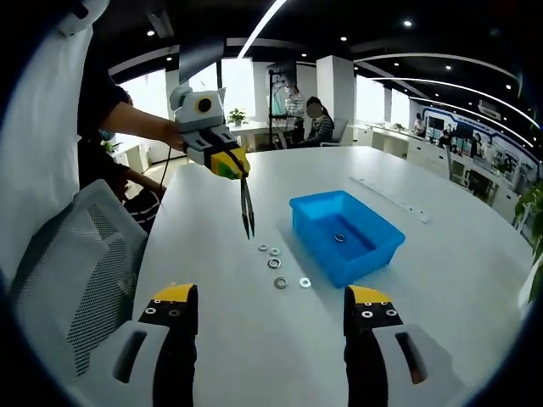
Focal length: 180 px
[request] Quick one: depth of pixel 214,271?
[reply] 9.2 in
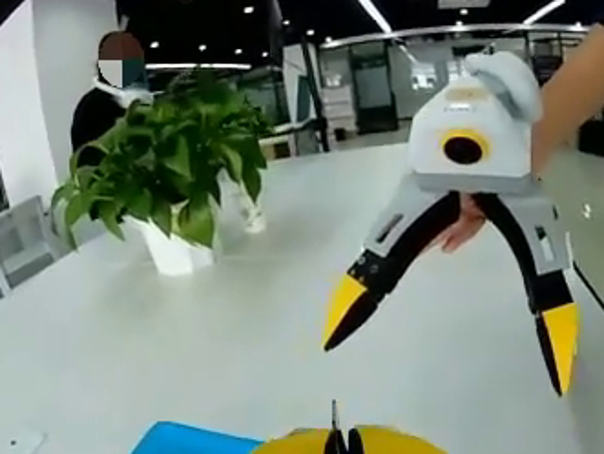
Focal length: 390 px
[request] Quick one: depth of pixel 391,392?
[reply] 11.7 in
